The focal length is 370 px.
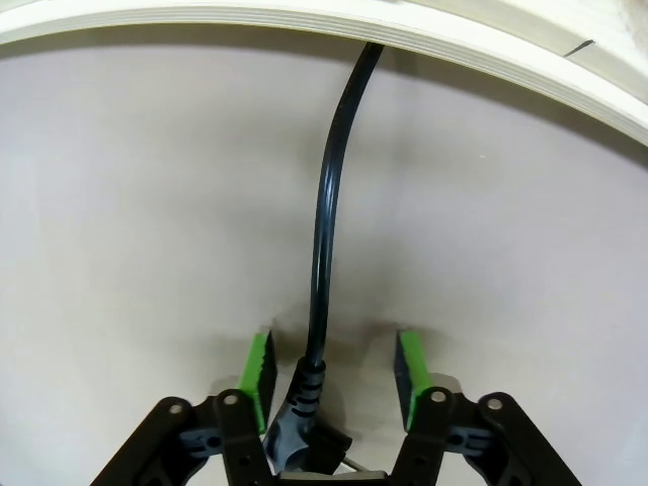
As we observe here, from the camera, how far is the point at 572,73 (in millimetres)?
81

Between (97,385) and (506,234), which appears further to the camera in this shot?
(97,385)

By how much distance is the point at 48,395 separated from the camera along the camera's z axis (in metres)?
0.18

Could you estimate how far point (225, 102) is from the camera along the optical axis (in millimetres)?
143

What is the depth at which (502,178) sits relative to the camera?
0.14 m

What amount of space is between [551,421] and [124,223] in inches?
9.45

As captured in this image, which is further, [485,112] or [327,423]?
[327,423]

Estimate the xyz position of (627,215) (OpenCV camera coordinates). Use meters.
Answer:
(0.148, -0.018, 0.134)

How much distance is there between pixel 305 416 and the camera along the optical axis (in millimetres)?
138

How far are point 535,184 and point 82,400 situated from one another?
0.27 meters

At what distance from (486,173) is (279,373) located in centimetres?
12.5

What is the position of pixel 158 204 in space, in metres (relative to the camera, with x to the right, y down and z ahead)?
(-0.075, -0.021, 0.152)

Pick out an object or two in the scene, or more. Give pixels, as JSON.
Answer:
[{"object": "black cable", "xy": [323, 234]}]

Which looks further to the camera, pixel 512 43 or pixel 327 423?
pixel 327 423

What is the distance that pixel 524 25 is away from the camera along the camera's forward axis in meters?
0.07

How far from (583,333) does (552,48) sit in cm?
13.6

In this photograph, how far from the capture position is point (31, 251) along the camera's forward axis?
0.533 feet

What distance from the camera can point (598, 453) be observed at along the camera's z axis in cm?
15.6
